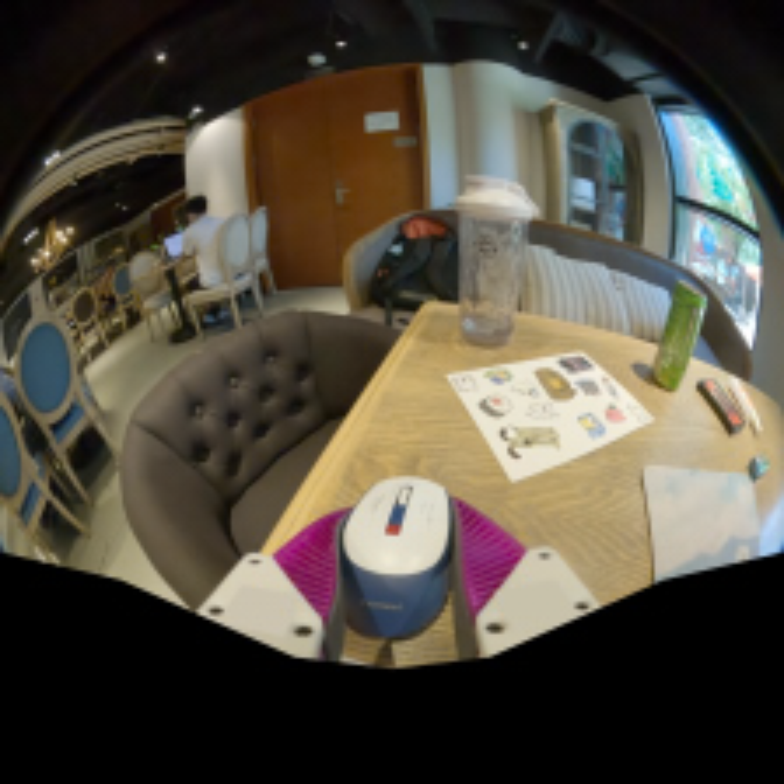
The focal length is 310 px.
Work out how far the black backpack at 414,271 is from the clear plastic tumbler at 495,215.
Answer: 84.5 cm
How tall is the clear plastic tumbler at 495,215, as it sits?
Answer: 20.9 cm
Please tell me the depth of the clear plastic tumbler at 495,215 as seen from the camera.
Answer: 28.0 cm
